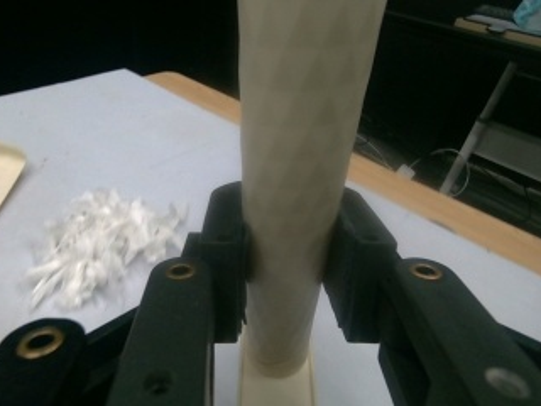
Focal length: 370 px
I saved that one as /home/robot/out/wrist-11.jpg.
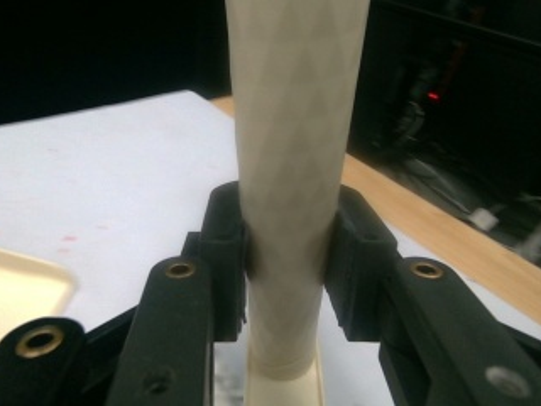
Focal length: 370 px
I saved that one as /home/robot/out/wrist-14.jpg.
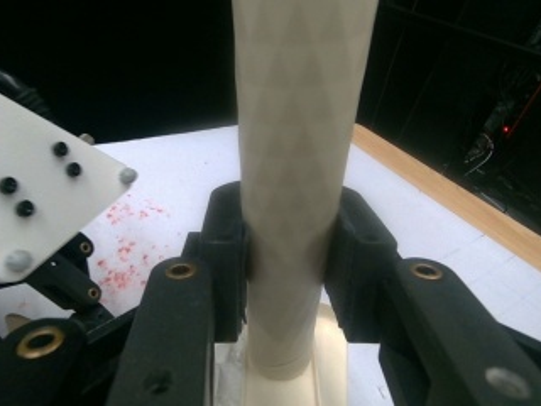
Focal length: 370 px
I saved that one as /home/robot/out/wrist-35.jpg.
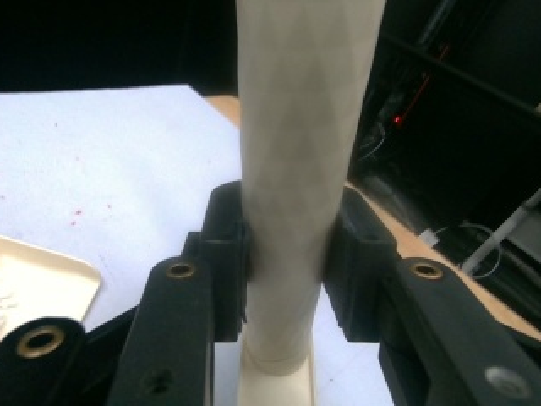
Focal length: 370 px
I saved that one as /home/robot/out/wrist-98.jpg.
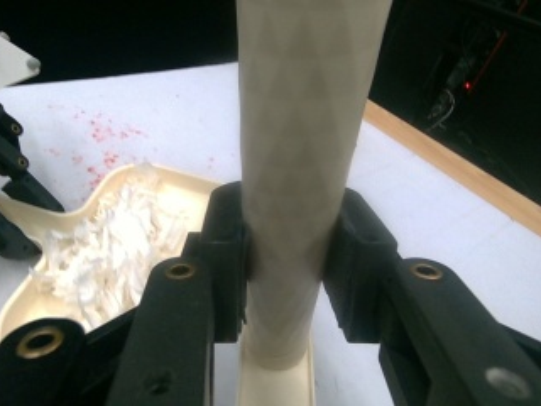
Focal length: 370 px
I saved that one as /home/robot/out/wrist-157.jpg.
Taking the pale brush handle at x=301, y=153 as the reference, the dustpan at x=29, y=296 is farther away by 13cm.
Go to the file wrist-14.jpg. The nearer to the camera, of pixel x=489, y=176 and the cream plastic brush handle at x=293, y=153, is the cream plastic brush handle at x=293, y=153.
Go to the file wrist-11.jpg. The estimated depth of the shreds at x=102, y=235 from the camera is 28cm.
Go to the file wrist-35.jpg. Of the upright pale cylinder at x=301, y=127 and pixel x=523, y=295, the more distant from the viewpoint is pixel x=523, y=295.
